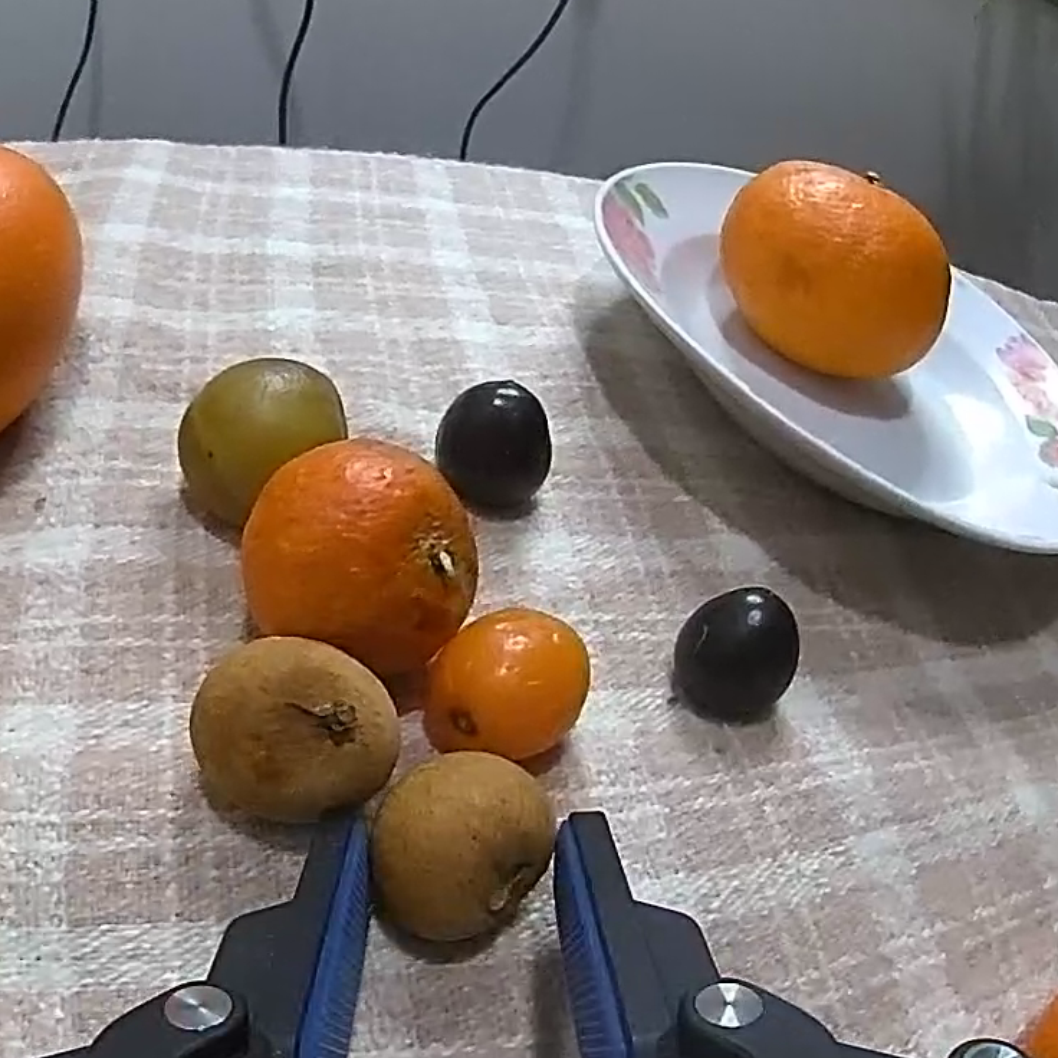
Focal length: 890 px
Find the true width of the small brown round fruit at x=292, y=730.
Looks like 0.030 m.

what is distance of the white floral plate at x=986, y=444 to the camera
Maybe 0.247 m.

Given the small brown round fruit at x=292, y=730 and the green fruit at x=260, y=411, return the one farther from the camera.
The green fruit is the farther one.

